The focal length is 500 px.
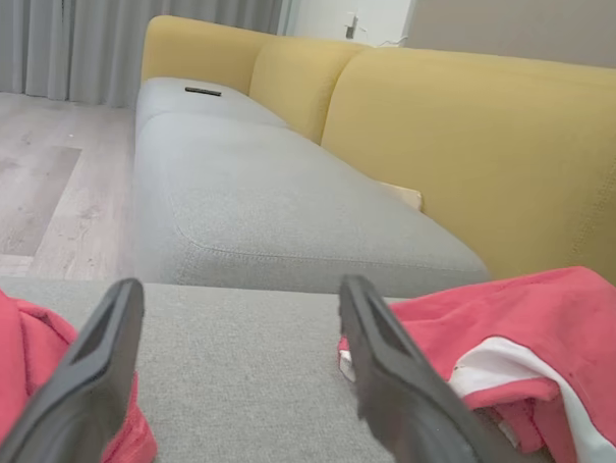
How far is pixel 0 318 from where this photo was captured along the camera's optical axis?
0.823ft

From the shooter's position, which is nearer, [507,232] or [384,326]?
[384,326]

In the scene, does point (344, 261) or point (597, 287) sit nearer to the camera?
point (597, 287)

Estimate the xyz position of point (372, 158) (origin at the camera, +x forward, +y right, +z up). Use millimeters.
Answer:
(1432, 174, 202)

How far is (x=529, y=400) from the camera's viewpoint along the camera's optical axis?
13.13 inches

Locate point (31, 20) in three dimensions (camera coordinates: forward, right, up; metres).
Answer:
(3.172, -1.867, 1.436)

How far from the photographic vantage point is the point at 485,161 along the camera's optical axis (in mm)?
1009

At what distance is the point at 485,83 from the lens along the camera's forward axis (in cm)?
107.5

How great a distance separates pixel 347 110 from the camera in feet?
5.381

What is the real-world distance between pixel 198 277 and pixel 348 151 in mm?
990

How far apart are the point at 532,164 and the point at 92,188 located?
57.69 inches

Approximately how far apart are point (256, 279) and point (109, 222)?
3.237ft

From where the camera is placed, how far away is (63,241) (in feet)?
4.317

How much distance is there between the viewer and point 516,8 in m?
1.460

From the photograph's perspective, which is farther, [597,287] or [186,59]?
[186,59]

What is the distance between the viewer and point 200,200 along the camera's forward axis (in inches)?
32.09

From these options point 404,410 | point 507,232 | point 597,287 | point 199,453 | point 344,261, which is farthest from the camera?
point 507,232

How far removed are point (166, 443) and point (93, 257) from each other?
43.79 inches

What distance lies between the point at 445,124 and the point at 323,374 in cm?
88.5

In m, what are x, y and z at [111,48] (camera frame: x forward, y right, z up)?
(3.406, -1.386, 1.301)

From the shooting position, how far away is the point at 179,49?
276.7cm

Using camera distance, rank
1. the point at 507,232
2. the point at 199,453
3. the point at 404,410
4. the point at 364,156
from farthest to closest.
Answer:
the point at 364,156, the point at 507,232, the point at 199,453, the point at 404,410

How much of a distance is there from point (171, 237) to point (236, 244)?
0.344 ft
